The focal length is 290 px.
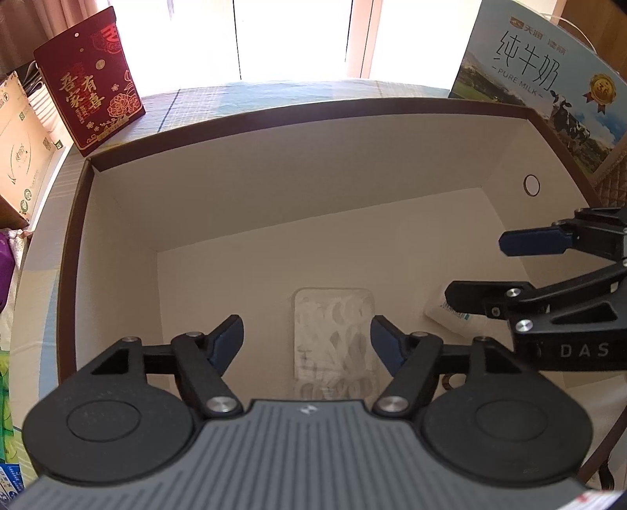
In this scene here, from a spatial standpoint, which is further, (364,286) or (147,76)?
(147,76)

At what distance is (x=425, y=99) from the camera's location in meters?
0.16

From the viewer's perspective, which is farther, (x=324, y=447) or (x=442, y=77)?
(x=442, y=77)

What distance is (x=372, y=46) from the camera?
1.11 meters

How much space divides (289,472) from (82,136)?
1.295 feet

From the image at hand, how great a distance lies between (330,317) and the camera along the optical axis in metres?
0.19

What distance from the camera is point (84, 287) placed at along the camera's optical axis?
109mm

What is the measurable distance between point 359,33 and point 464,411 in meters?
1.45

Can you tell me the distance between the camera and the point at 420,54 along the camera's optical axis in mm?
1013

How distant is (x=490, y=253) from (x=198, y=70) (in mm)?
1486

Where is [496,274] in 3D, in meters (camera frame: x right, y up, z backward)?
(0.176, -0.022, -0.232)

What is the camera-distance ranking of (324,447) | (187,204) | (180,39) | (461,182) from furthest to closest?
(180,39), (461,182), (187,204), (324,447)

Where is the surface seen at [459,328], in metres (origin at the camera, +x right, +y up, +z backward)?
(0.113, -0.058, -0.194)

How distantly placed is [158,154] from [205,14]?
1312 millimetres

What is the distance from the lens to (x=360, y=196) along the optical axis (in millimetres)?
237

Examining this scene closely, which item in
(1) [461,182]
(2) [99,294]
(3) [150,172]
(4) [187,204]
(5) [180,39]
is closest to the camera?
(2) [99,294]

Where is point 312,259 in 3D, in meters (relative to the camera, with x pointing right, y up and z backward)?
(0.003, -0.007, -0.232)

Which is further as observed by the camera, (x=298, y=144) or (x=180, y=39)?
(x=180, y=39)

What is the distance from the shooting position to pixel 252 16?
96.5cm

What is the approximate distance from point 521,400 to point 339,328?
0.454ft

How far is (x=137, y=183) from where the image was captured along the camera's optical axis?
15.5 centimetres

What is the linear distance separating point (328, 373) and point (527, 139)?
25.5 centimetres

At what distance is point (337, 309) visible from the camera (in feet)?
0.62
